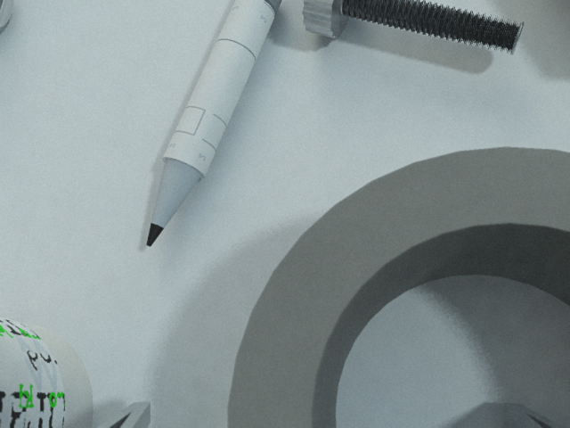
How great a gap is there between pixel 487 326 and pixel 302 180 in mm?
68

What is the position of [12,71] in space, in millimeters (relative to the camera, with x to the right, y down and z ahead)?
(-101, -53, 210)

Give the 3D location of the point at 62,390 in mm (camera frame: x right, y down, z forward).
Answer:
(-59, 47, 152)

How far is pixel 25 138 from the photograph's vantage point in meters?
0.200

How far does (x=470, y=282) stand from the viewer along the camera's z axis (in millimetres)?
157

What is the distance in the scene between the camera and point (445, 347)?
153 mm

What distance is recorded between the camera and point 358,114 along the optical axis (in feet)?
0.588

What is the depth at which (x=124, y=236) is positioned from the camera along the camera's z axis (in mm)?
181

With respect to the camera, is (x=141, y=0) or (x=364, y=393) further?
(x=141, y=0)

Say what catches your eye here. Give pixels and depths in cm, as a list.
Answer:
- bolt (413, 19): 17.0 cm
- marker (211, 106): 17.4 cm

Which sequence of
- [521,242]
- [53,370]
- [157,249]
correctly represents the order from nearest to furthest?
1. [521,242]
2. [53,370]
3. [157,249]

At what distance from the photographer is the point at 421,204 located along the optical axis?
11.7cm

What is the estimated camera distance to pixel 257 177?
0.586ft

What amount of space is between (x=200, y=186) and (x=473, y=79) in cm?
9.2

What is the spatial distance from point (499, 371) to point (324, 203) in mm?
67

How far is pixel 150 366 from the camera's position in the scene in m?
0.166

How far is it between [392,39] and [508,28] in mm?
38

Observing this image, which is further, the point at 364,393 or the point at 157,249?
the point at 157,249
